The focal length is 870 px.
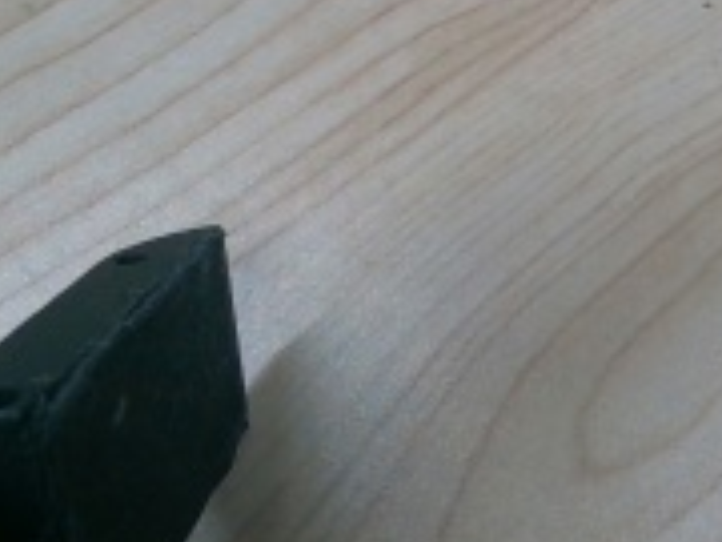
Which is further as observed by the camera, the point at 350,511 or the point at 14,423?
the point at 350,511

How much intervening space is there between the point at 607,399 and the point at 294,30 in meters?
0.069

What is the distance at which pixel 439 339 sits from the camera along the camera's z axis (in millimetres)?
104

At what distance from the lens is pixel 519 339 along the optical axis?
10.2 centimetres

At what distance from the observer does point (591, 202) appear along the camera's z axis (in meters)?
0.108

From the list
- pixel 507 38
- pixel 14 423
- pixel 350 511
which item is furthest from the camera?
pixel 507 38

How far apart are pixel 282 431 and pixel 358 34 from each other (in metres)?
0.058

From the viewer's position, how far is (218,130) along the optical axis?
122 mm

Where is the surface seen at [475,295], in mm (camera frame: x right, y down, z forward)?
(14, 3, 105)

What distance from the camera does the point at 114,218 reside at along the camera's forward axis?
11.8cm

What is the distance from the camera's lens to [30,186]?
123 mm

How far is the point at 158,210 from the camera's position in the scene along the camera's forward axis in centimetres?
11.8

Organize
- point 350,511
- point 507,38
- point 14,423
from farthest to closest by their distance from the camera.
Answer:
point 507,38 → point 350,511 → point 14,423

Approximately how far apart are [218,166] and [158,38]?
0.080 ft

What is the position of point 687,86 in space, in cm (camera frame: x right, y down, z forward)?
(4.5, -2.5, 11.4)

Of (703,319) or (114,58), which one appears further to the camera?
(114,58)

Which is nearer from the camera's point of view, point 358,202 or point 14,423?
point 14,423

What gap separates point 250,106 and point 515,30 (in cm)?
3.8

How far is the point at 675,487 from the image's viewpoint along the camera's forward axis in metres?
0.092

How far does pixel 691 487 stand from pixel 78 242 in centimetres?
8.1

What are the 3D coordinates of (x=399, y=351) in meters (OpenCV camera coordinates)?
(0.005, 0.010, 0.104)

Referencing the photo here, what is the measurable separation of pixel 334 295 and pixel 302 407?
0.014 m

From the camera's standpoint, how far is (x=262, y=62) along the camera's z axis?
0.126m
